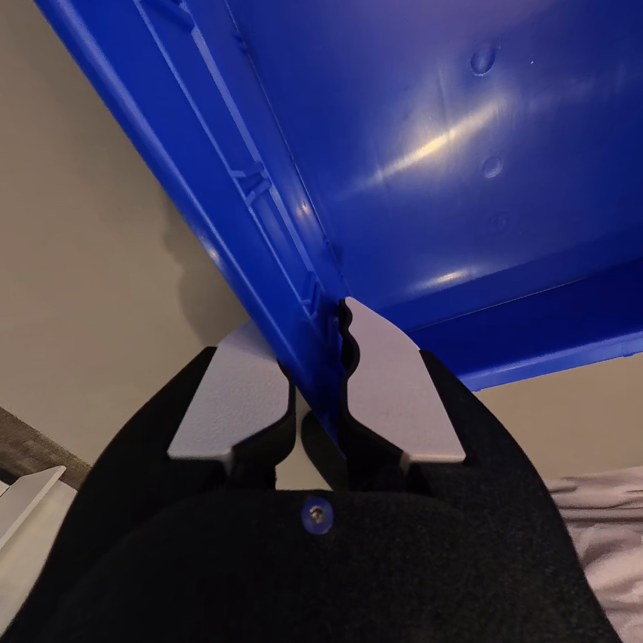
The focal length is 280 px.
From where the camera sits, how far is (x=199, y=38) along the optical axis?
0.280ft

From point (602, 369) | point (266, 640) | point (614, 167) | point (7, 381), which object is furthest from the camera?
point (7, 381)

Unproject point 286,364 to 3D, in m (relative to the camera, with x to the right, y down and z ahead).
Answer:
(-0.011, 0.014, 0.093)

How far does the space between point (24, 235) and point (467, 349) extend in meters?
0.281

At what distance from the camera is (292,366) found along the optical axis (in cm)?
9.3

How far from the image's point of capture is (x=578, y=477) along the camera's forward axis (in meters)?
0.376

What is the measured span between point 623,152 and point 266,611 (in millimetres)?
224

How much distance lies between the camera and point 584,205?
0.152 m

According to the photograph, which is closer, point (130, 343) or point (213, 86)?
point (213, 86)

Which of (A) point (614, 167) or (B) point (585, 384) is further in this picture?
(B) point (585, 384)

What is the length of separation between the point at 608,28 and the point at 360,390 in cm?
18.2

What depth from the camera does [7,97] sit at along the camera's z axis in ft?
0.438

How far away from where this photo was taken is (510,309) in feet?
0.587

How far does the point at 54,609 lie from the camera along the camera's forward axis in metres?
0.042

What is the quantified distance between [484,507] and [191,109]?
11.4 centimetres

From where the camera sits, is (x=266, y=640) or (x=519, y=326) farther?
(x=519, y=326)

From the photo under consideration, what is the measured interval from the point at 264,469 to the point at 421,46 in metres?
0.173

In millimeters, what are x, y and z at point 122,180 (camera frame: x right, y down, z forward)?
(-109, -77, 152)

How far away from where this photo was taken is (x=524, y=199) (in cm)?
15.2

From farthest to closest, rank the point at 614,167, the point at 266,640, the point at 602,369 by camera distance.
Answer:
the point at 602,369 → the point at 614,167 → the point at 266,640

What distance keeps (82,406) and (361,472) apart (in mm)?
302

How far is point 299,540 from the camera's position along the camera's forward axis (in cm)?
4.7

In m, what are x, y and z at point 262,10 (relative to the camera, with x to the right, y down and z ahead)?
(-0.024, -0.128, 0.114)
